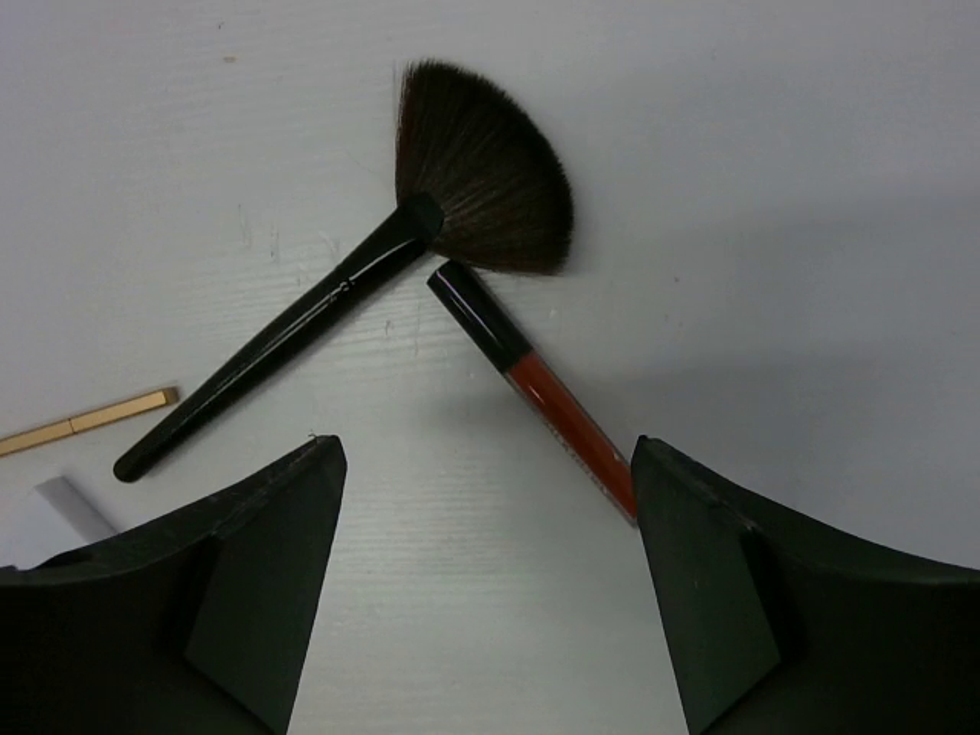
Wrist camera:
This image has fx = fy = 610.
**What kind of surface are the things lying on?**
a white, faintly grained surface

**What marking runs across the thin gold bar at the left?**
a thin dark line

**if the hand moves 5.5 cm straight ahead, does it still fall short of the red tube @ (539, 395)**
nope

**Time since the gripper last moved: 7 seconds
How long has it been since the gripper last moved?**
7 seconds

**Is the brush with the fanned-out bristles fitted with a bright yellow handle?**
No, the brush's handle is black.

**Is it a move to the right to line the TCP up with the red tube @ (539, 395)?**
yep

